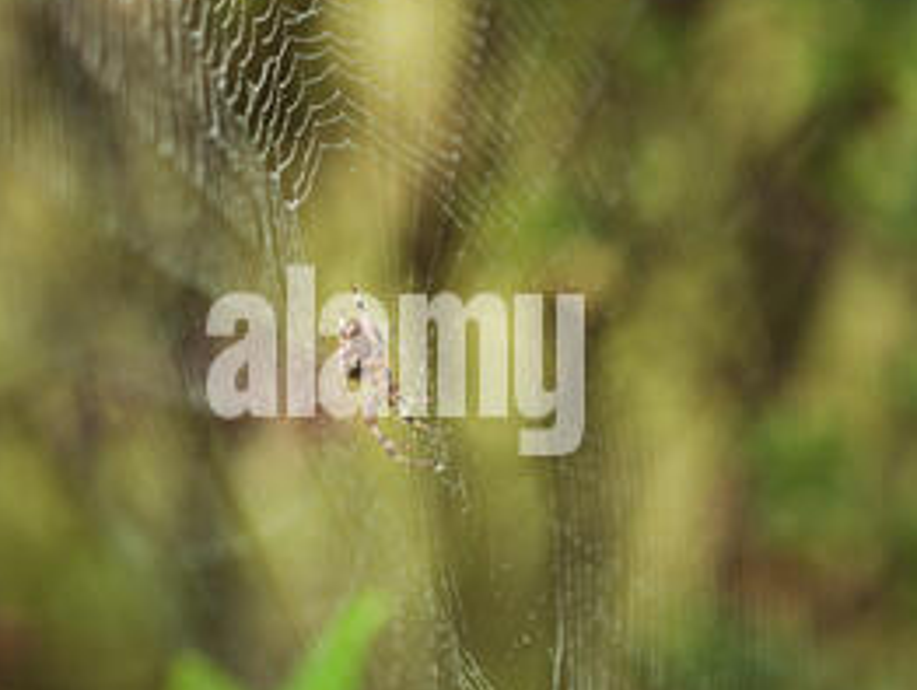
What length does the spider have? around 2.5 centimeters
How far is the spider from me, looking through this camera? around 40.6 centimeters
